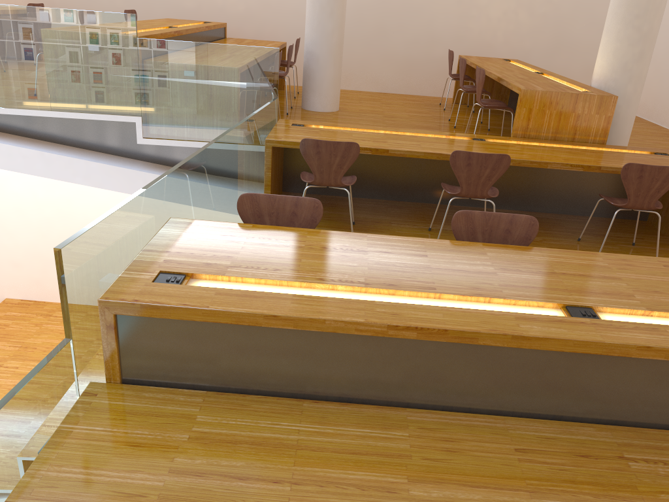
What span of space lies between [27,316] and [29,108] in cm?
572

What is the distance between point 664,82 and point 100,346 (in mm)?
7528

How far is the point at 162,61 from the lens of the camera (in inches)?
177

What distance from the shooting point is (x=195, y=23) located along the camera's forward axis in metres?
6.83

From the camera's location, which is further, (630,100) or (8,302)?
(8,302)

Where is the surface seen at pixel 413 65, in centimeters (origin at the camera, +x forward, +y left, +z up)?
(800, -109, 257)

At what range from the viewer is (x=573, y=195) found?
4.82 m

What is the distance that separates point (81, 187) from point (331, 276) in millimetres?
7917

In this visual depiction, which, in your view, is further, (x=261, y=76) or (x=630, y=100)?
(x=630, y=100)

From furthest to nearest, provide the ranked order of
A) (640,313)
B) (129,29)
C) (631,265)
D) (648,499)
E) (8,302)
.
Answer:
(8,302)
(129,29)
(631,265)
(640,313)
(648,499)

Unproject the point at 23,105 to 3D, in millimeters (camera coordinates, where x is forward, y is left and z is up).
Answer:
(4599, 2466, 1154)

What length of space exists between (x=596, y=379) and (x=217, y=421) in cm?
121

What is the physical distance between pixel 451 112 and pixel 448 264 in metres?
4.52

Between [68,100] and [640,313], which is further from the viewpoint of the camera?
[68,100]

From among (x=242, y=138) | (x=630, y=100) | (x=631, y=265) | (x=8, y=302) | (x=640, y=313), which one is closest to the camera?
(x=640, y=313)

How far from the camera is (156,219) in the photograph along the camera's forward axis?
246 cm

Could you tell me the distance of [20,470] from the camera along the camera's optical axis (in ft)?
5.49

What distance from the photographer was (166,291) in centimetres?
190

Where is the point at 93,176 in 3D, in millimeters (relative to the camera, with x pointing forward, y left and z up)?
(4816, 2007, 622)

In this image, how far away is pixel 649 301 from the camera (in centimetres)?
209

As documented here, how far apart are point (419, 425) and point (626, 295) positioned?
3.06ft

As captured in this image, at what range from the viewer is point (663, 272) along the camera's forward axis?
2.33 metres

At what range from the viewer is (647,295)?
2.13 meters
